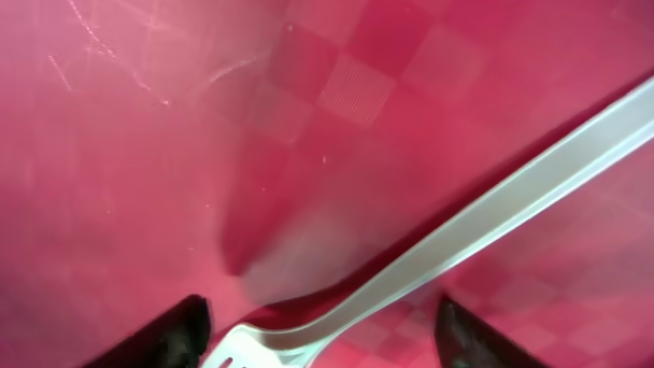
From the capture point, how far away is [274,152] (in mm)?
80

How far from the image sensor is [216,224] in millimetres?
94

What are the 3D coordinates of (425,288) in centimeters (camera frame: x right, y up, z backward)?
(2.6, -2.8, -9.3)

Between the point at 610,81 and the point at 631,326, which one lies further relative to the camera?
the point at 631,326

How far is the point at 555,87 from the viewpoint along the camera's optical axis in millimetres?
64

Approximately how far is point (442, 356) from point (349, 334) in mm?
28

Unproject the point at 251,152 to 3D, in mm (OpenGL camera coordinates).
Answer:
(-18, 7, -81)

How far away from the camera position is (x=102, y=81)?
78 millimetres

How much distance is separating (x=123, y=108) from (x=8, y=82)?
0.031 m

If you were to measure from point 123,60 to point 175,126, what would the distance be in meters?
0.018

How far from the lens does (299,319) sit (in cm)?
10.6

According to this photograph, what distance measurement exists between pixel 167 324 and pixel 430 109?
0.229ft

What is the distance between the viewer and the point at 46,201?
101 millimetres

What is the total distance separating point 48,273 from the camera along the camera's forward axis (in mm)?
117

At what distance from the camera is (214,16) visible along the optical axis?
0.068 m

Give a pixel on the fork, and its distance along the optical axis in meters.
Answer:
[463, 227], 0.081 meters

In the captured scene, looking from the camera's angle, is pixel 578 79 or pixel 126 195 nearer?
pixel 578 79
